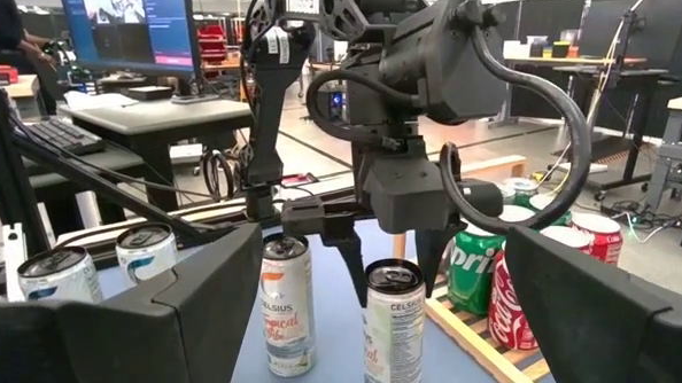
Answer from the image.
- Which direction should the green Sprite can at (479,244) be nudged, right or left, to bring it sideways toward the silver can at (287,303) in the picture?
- Left
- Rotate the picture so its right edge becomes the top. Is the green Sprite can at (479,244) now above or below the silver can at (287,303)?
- Above
